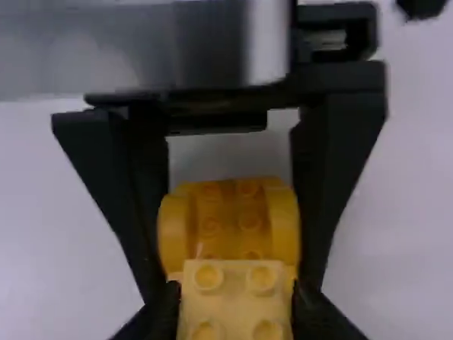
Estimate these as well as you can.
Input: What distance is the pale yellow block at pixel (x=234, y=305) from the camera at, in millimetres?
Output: 88
